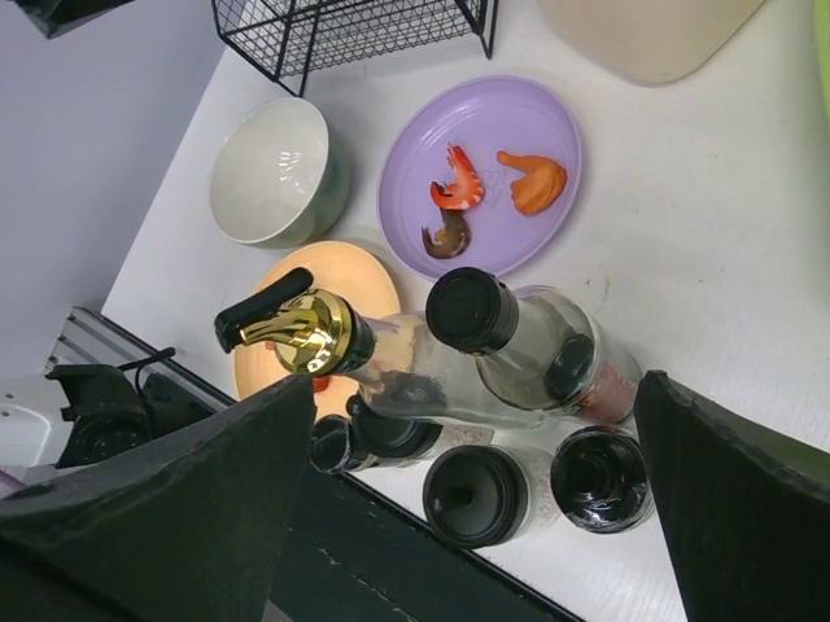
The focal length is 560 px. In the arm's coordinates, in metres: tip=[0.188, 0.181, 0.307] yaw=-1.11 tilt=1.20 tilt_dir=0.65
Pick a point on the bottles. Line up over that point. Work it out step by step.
Bottles: pixel (525, 342)
Spot straight below the gripper: (617, 429)
Gap right in the picture ≈ -0.015 m
Gap up in the picture ≈ 0.029 m
Picture right, in the arm's axes = (cos(yaw), sin(yaw)) = (cos(-1.11), sin(-1.11)) = (0.445, -0.896)
Picture up, in the arm's axes = (-sin(yaw), cos(yaw)) = (0.896, 0.445)
Move = gap right × picture right + gap up × picture up = -0.015 × (0.445, -0.896) + 0.029 × (0.896, 0.445) = (0.019, 0.026) m
New position = tip + move = (0.188, 0.181) + (0.019, 0.026) = (0.207, 0.207) m
Distance to move = √(0.019² + 0.026²) = 0.032 m
Lined up already (within 0.02 m)? 0.032 ≥ 0.02, so no
